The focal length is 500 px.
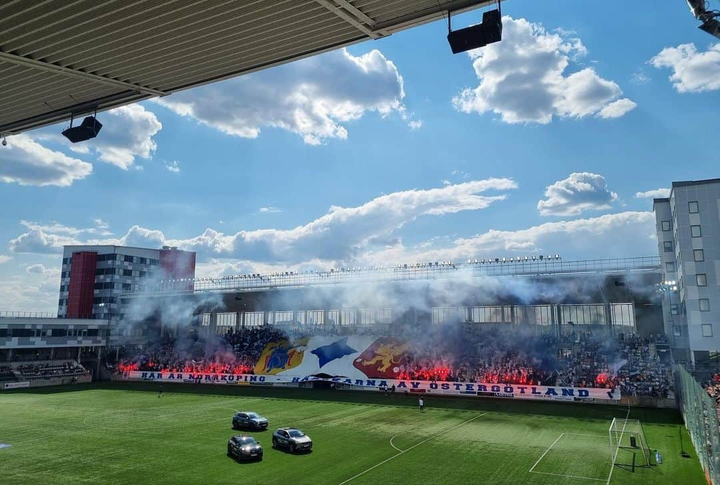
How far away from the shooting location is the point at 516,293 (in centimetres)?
6266

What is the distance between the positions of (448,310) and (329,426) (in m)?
37.3

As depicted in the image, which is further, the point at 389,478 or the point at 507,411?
the point at 507,411

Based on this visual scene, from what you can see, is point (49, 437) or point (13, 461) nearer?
point (13, 461)

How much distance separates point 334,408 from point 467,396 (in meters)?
15.5

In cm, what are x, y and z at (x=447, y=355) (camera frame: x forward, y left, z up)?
(5984, -1050, -1353)

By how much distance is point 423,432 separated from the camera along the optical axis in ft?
113

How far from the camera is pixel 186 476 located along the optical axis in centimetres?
2391

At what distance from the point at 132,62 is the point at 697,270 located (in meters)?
57.2

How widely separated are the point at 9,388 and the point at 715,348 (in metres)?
82.0

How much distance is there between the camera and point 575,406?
152ft

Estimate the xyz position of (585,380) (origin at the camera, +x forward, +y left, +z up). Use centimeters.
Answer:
(5031, -2265, -1393)

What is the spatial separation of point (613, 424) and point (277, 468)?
23093 mm

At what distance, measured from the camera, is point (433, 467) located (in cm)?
2538

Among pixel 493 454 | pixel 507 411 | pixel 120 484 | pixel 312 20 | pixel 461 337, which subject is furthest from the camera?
pixel 461 337

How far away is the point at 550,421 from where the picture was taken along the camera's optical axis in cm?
3850

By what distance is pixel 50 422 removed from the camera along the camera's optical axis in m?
38.3

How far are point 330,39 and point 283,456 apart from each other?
22457mm

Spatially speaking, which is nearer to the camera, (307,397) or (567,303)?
(307,397)

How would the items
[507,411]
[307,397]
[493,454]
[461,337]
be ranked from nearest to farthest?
[493,454] < [507,411] < [307,397] < [461,337]

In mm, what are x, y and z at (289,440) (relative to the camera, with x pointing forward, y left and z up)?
(28203, 3969, -11154)

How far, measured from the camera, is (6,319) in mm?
70875

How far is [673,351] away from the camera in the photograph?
56.7m
